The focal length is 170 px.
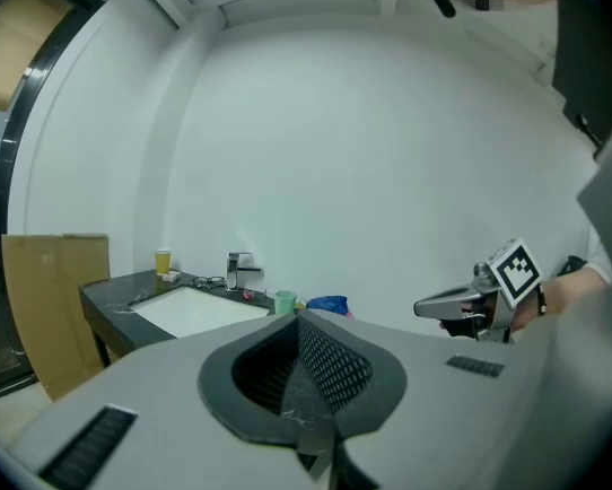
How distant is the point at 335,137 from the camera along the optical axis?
68.3 centimetres

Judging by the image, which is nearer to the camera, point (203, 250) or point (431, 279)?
point (431, 279)

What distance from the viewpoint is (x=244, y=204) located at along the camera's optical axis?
2.451 ft

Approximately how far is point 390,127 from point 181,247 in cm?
123.3

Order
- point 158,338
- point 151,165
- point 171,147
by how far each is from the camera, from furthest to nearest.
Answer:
point 171,147 → point 151,165 → point 158,338

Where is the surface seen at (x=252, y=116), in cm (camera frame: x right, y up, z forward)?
(-27.1, 65.6, 71.1)

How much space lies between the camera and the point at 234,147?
28.83 inches

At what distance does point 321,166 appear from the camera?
27.56 inches

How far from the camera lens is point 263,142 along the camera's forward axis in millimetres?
717

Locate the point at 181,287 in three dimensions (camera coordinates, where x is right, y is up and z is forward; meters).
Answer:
(-0.549, -0.199, 0.648)

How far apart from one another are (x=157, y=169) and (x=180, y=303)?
2.389 feet

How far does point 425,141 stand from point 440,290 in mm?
702

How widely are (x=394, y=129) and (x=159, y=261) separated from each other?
129.2 centimetres

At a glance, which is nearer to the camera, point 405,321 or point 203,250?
point 405,321

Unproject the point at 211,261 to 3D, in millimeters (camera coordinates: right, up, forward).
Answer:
(-469, -89, 786)

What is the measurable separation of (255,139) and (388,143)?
0.633 meters

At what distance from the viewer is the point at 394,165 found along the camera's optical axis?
0.667 metres

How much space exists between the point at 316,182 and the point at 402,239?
44.7 cm

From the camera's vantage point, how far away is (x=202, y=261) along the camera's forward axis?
2.601 feet

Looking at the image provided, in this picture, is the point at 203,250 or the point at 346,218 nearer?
the point at 346,218

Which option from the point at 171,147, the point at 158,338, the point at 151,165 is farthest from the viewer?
the point at 171,147

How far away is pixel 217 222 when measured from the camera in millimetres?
768

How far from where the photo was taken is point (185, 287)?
2.178 ft
